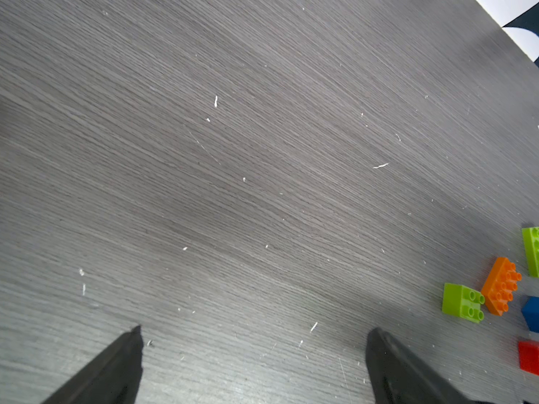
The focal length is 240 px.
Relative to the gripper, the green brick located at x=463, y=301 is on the right.
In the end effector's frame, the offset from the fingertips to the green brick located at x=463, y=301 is 228 mm right, 111 mm down and 128 mm forward.
